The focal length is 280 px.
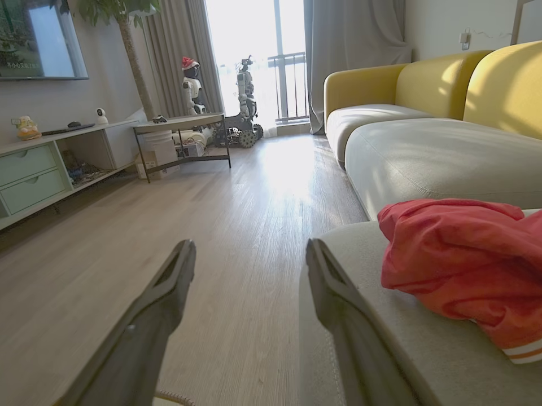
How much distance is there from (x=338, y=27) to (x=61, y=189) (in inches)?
132.40

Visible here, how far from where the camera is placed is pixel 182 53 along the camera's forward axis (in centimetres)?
349.3

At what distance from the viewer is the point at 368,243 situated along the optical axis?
464 mm

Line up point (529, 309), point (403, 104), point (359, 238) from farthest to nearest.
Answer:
point (403, 104) → point (359, 238) → point (529, 309)

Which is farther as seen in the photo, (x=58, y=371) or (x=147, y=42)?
(x=147, y=42)

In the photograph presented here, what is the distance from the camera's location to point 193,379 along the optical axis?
2.064ft

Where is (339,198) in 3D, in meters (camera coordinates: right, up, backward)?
(0.366, 0.022, -1.548)

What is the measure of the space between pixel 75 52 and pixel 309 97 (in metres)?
2.54

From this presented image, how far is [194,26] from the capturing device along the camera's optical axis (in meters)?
3.44

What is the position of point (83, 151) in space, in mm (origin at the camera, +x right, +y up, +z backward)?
(-1467, 405, -2075)

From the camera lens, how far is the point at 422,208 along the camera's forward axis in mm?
295

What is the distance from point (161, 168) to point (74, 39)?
134.0 centimetres

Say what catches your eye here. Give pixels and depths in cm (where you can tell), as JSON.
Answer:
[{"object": "side table", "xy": [182, 124]}, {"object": "low cabinet", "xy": [17, 169], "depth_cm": 138.0}]

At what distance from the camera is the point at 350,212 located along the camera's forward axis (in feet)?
4.50

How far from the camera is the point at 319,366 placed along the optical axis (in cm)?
31.2

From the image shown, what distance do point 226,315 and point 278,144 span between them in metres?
2.62

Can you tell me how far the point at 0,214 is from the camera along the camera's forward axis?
1314mm

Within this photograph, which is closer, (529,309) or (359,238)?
(529,309)
